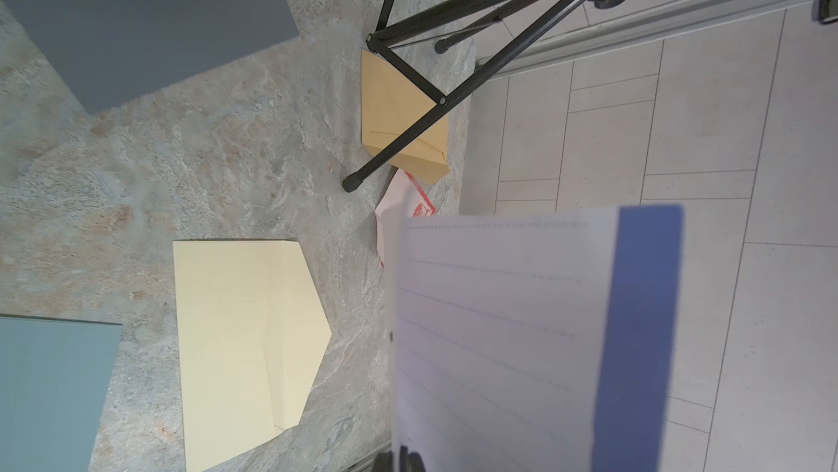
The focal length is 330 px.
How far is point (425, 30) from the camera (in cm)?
38.1
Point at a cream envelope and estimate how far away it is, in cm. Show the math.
Pixel: (253, 325)
Edge pixels: (248, 240), (260, 444)
Span in the image = √((260 − 248)² + (444 − 240)²) = 204 px
True span ≈ 22.1 cm
Distance from the camera = focal length × true span ÷ span in the image = 330 × 22.1 ÷ 204 = 35.8 cm
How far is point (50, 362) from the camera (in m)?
0.244
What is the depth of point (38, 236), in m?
0.232
